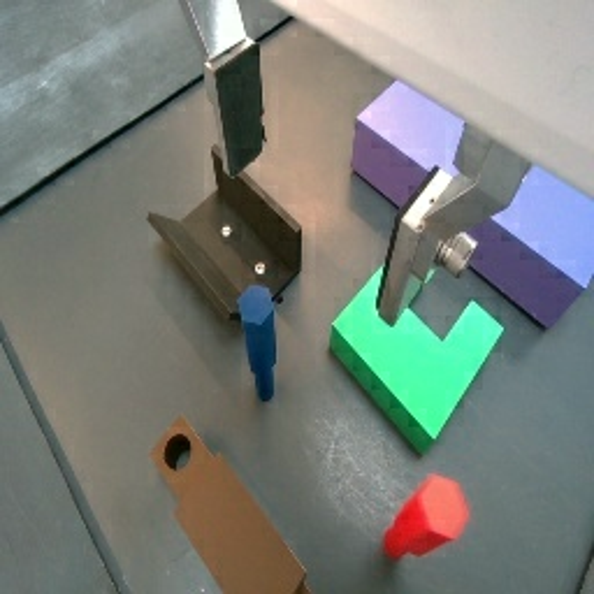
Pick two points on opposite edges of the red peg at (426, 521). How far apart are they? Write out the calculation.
Actual size ≈ 2.8 cm
Edges: (404, 504), (448, 539)
Size in the image = √((448 - 404)² + (539 - 504)²) = 56 px
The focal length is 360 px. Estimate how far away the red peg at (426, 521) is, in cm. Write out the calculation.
Distance = focal length · actual size / size in the image = 360 · 2.8 / 56 = 18.0 cm
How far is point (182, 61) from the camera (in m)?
0.473
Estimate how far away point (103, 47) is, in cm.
42.9
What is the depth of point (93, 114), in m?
0.424
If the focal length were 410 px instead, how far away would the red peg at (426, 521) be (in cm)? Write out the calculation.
Distance = focal length · actual size / size in the image = 410 · 2.8 / 56 = 20.5 cm
